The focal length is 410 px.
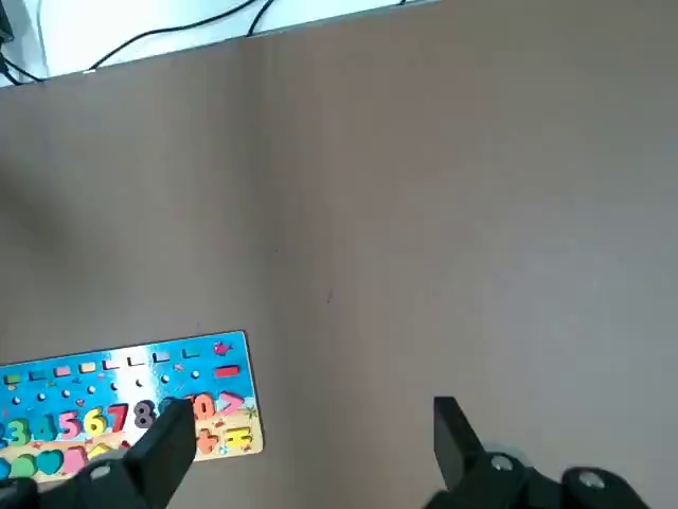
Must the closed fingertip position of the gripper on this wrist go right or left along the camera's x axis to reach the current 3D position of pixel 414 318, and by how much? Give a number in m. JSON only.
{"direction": "right", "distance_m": 0.113}

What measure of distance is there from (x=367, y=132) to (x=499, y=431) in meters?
0.458

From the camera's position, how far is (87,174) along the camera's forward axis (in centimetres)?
59.2

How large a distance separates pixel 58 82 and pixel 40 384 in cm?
44.3

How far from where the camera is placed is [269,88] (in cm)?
57.5

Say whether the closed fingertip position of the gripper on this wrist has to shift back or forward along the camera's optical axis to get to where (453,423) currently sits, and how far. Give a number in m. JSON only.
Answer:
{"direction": "back", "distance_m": 0.040}

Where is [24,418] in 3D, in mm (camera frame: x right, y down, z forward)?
(-466, 239, 603)

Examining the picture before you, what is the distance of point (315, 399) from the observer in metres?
0.586

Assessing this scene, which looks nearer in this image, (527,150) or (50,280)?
(527,150)

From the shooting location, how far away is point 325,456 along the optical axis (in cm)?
58.7

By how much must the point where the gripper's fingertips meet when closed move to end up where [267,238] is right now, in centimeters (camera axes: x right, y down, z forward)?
(-9.4, -8.1, 42.6)

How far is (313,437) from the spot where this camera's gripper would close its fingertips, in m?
0.479

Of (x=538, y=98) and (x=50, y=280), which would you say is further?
(x=50, y=280)

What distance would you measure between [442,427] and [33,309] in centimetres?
68.0

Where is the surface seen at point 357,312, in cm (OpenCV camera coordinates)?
(2.4, 7.9, 57.9)

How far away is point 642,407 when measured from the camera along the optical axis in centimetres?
56.2

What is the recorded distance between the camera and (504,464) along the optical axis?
0.307ft

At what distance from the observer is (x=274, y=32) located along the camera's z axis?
575 millimetres

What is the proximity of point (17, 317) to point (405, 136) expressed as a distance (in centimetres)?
62.5

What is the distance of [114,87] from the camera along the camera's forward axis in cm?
58.6

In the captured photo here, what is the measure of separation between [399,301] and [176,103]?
42.4 cm

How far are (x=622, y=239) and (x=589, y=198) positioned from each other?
71 mm

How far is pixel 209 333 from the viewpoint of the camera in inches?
23.25

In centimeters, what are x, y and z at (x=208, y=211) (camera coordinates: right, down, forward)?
(-18.8, -6.4, 58.5)
